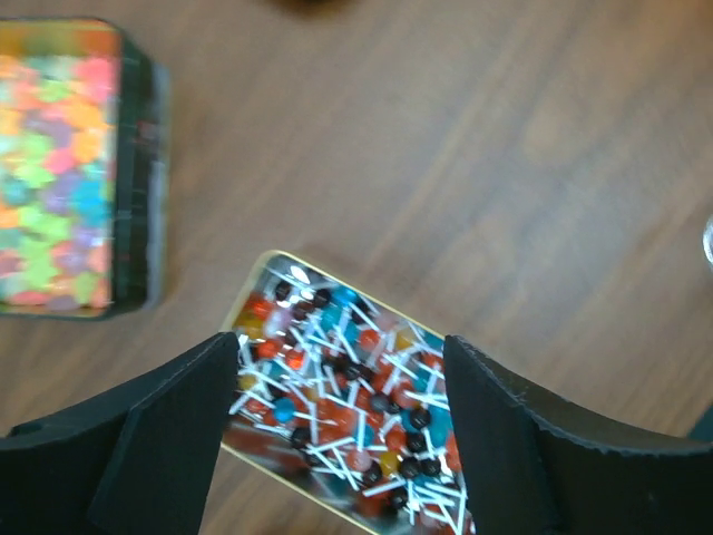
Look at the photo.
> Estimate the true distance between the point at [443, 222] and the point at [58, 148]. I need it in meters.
0.261
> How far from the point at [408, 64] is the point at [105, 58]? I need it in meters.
0.200
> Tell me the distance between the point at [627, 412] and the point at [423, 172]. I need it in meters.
0.204
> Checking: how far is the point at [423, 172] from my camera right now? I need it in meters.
0.282
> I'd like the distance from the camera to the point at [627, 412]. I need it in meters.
0.278
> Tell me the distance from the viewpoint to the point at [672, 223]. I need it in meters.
0.274
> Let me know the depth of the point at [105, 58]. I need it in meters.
0.283
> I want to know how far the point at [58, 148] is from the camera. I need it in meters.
0.287
